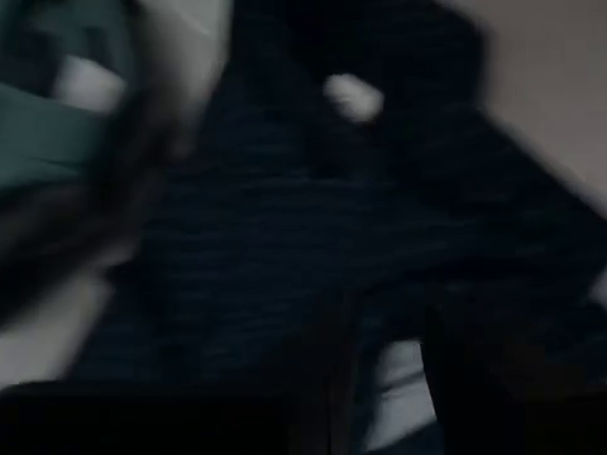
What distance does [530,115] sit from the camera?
23.0 centimetres

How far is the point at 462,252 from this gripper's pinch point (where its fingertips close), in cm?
11.6

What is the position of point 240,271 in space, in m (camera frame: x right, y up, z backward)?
(-0.039, -0.028, -0.263)

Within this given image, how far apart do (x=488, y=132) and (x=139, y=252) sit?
0.240 meters

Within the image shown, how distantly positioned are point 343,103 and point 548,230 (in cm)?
14.3

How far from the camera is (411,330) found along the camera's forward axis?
21.2 centimetres

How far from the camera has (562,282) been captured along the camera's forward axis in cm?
18.6

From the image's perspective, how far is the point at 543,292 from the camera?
188 mm

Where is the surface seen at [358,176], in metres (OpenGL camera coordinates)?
(0.033, 0.030, -0.241)

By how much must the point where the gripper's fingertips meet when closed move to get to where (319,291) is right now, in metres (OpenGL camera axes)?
(-0.012, -0.018, -0.132)

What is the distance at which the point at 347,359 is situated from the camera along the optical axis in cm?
8.3

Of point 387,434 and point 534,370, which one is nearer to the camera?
point 534,370

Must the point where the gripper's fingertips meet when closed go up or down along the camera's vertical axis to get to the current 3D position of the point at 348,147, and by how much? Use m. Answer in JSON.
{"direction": "up", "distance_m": 0.068}

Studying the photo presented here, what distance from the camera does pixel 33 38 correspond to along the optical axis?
1.250ft

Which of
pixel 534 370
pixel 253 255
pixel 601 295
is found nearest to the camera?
pixel 534 370

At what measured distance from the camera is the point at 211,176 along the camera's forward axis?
11.02 inches

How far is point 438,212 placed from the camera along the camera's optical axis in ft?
0.712

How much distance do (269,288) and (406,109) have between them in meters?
0.137

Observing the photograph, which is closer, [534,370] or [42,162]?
[534,370]

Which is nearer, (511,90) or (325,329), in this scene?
(325,329)

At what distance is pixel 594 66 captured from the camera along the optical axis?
0.219 meters

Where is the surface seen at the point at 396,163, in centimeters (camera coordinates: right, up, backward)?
(5.5, 3.7, -23.5)

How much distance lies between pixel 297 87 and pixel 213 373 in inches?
7.24

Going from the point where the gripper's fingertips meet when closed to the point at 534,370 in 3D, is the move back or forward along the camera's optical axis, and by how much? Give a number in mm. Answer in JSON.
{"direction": "back", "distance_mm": 49}

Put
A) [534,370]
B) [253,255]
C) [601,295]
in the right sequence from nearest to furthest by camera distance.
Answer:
[534,370] < [601,295] < [253,255]

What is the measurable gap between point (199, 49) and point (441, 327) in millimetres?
365
